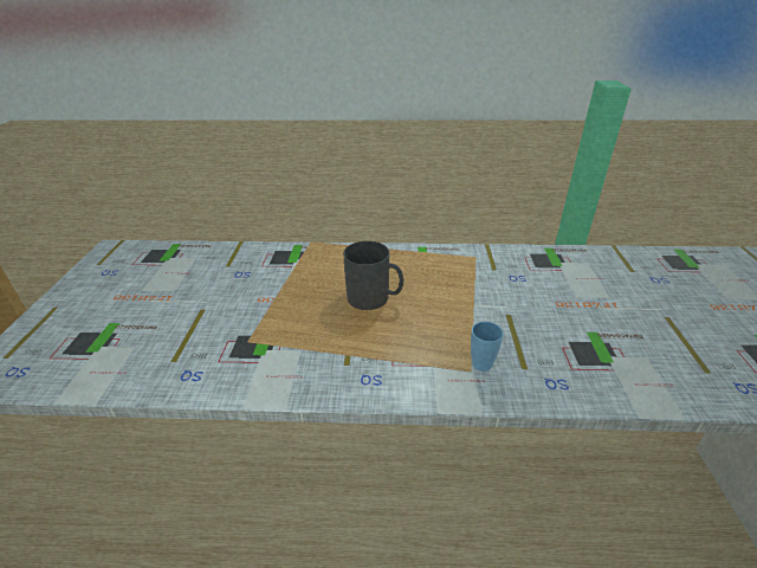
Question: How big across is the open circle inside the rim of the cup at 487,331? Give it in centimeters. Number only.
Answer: 5.1

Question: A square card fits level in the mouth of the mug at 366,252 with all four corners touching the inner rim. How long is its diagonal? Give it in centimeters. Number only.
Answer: 9.3

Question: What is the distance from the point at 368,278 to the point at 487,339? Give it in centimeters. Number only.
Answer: 26.5

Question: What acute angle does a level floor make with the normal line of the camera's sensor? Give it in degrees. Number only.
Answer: 35

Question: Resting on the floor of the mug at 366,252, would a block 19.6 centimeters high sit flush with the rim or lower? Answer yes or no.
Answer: no

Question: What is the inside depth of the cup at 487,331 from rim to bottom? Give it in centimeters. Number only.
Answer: 7.7

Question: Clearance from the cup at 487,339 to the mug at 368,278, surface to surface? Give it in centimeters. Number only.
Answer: 19.8

